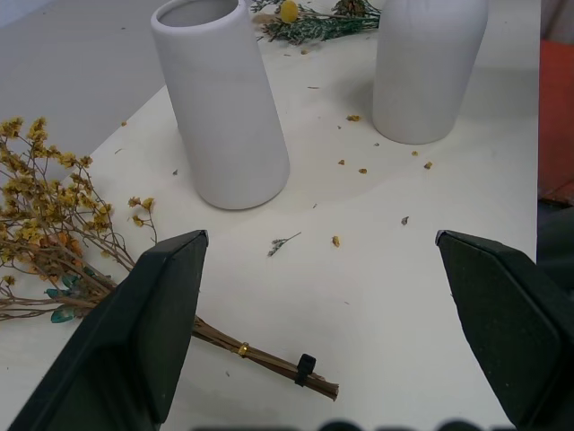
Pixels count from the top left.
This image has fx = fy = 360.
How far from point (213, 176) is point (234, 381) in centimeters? 13.7 cm
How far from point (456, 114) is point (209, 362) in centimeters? 28.4 cm
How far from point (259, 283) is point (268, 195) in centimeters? 7.5 cm
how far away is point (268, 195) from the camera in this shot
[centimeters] 28.4 cm
